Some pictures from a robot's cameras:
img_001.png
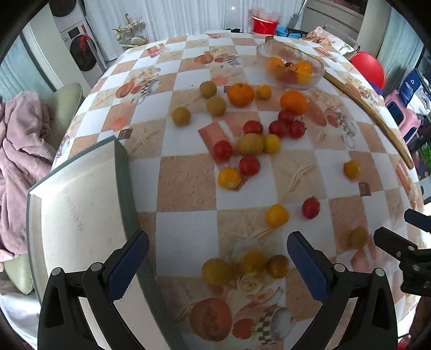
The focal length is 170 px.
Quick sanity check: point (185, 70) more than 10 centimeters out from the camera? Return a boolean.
True

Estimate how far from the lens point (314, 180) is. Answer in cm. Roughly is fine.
Point (314, 180) sits about 17 centimeters away.

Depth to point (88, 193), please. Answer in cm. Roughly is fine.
Roughly 17 centimeters from the viewpoint.

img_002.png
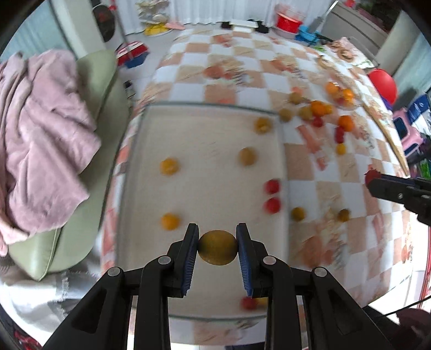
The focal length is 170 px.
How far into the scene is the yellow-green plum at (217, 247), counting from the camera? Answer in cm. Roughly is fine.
Somewhere near 10 centimeters.

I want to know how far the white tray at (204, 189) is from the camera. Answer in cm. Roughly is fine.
About 23 centimeters from the camera.

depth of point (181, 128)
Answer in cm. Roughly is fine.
Maybe 26 centimeters.

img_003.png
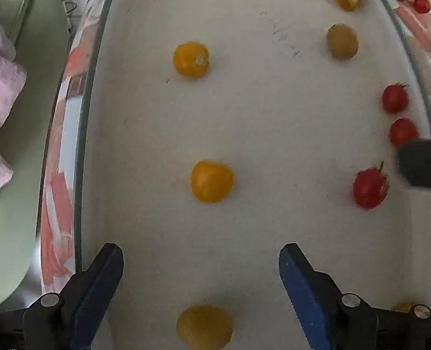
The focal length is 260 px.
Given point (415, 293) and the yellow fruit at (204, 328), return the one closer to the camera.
The yellow fruit at (204, 328) is closer to the camera.

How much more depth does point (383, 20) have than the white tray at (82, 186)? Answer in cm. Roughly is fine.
My estimate is 4 centimeters.

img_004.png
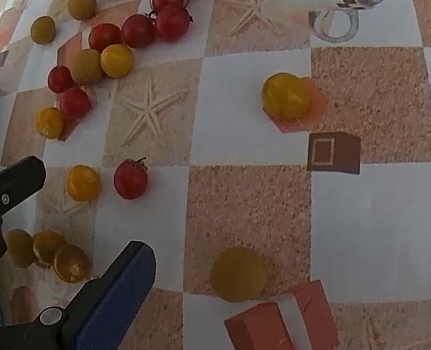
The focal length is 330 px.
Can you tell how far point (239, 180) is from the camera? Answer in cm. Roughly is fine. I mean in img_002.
About 24 centimeters.

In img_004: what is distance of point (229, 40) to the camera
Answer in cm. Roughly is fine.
19 centimeters.

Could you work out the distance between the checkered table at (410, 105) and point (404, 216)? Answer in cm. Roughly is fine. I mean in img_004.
Close to 6 centimeters.

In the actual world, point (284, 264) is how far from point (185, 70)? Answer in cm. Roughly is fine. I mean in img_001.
Straight line: 35 centimeters.

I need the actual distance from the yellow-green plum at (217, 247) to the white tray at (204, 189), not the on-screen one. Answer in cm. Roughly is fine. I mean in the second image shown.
~13 centimeters

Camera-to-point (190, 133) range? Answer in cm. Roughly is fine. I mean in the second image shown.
About 26 centimeters from the camera.

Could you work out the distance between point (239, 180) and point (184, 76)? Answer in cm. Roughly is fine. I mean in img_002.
It's about 25 centimeters.

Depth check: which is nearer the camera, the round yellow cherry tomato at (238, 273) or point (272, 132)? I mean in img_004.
The round yellow cherry tomato at (238, 273).

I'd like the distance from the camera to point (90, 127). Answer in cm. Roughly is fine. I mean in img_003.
I'd estimate 12 centimeters.

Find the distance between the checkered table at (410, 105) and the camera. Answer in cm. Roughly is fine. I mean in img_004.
14 centimeters from the camera.

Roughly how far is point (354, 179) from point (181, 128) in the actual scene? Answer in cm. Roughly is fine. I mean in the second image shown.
approx 34 centimeters

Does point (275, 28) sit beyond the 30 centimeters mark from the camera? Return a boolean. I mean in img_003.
False

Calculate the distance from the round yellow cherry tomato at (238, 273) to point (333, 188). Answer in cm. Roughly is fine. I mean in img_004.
I get 6 centimeters.

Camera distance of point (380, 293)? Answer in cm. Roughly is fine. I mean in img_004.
Roughly 13 centimeters.

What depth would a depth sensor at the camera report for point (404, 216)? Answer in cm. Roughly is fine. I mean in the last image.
About 13 centimeters.

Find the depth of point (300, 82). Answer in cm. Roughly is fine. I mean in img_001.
21 centimeters, roughly.

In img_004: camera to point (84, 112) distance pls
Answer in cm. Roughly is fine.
21 centimeters or so.

